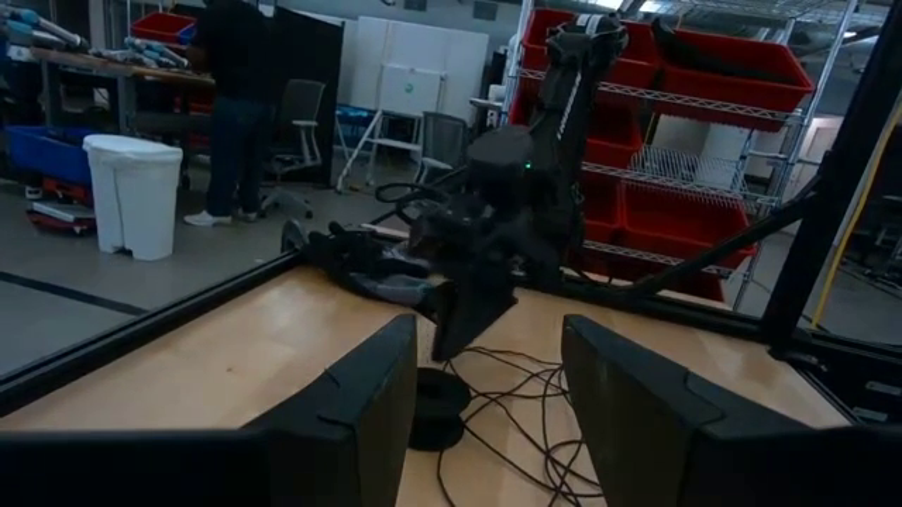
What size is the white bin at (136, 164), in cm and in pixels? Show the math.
Actual size ≈ 57.5 cm
Edges: (122, 248), (134, 138)
Size in the image = √((134 − 122)² + (248 − 138)²) = 111 px
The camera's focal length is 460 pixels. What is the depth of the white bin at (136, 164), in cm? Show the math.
Depth = focal length × actual size ÷ size in the image = 460 × 57.5 ÷ 111 = 238.3 cm
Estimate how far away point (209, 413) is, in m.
0.35
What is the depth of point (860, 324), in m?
2.95
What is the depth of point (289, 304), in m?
0.55
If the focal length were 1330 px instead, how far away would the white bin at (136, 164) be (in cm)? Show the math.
Depth = focal length × actual size ÷ size in the image = 1330 × 57.5 ÷ 111 = 689.0 cm
